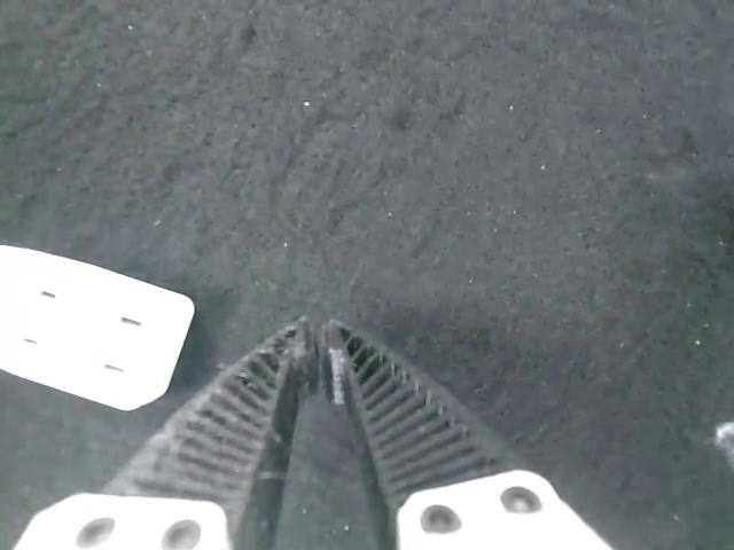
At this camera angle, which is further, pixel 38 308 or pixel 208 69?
pixel 208 69

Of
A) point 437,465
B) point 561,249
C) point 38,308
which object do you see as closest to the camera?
point 437,465

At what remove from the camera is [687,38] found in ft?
0.500

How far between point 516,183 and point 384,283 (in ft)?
0.155

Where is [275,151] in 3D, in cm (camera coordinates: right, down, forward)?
(-2.4, -3.3, 14.8)

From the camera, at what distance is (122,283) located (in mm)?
130

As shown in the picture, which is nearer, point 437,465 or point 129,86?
point 437,465

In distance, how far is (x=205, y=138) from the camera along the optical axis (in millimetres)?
147

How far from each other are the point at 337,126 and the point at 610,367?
0.102 metres

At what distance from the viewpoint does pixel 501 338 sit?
0.477 feet

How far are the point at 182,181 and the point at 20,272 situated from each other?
0.150ft

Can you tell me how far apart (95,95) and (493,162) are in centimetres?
11.4

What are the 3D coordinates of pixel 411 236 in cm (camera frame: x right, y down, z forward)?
(1.4, -0.8, 14.7)

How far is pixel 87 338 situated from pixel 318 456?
0.066m

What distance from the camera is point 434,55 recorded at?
0.150 m

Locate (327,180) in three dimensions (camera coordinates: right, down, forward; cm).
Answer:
(-0.9, -2.4, 14.7)

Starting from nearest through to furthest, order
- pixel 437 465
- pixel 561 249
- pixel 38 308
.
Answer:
pixel 437 465
pixel 38 308
pixel 561 249

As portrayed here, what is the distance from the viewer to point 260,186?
0.147 meters

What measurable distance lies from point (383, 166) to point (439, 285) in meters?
0.037

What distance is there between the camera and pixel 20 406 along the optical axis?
14.2 centimetres

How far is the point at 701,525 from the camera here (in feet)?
0.469

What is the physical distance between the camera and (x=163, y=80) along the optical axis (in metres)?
0.148

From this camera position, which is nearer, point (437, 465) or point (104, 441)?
point (437, 465)
